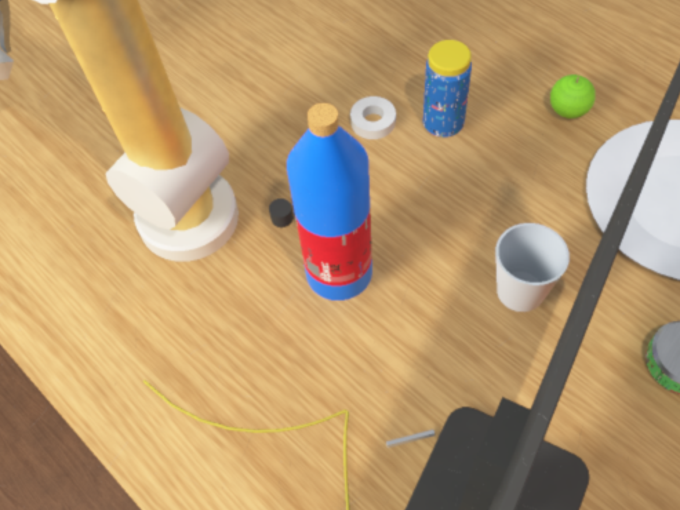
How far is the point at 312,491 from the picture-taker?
885 mm

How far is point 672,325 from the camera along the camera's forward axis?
927 mm

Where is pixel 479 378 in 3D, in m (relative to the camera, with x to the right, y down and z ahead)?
(0.169, 0.149, 0.943)

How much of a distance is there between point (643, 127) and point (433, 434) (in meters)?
0.55

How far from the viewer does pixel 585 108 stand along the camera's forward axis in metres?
1.10

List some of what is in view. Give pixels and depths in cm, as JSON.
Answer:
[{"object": "bottle", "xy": [331, 206], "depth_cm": 82.2}]

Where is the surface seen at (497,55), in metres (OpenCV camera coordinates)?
(0.246, -0.311, 1.214)

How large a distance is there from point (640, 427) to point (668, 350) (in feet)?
0.31

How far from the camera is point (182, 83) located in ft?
4.00

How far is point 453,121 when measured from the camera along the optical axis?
1.10 meters

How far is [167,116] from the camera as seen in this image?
2.860 ft

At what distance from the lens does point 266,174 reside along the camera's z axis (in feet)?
3.67

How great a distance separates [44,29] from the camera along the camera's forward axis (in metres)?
1.30
